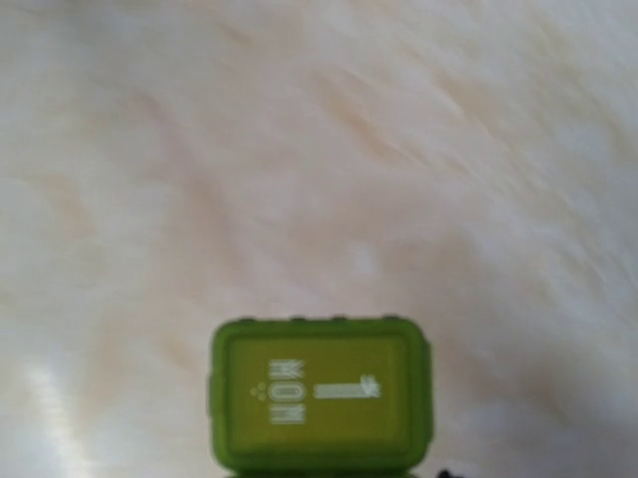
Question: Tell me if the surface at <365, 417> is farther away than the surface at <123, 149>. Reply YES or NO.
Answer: NO

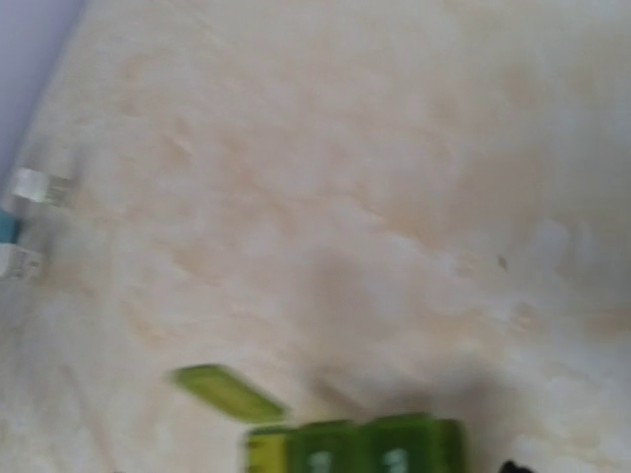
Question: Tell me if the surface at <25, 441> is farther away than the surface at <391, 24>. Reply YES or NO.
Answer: YES

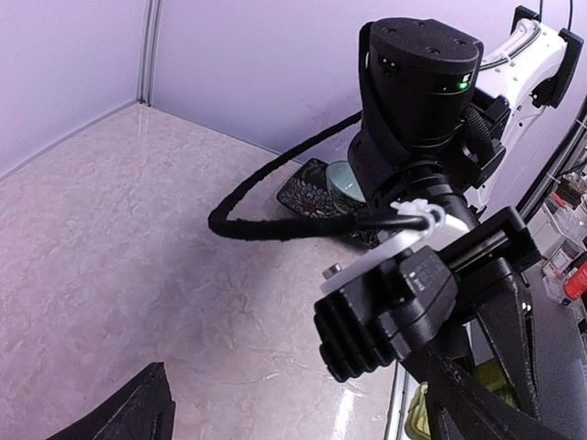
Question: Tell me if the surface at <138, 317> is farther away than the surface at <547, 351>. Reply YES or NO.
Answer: NO

